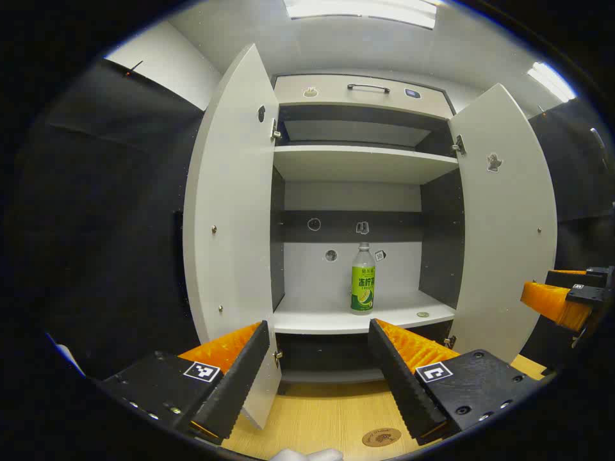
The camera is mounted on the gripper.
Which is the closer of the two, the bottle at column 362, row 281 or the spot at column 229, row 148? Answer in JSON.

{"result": "spot at column 229, row 148"}

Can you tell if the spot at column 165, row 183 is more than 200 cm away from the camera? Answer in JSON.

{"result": false}

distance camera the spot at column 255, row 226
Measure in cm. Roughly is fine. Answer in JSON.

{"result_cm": 34}

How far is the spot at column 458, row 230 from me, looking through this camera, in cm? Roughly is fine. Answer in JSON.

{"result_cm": 44}

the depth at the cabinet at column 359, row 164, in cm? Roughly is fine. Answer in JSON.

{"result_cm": 50}

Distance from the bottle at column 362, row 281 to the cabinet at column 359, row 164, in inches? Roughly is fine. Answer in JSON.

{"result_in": 14}

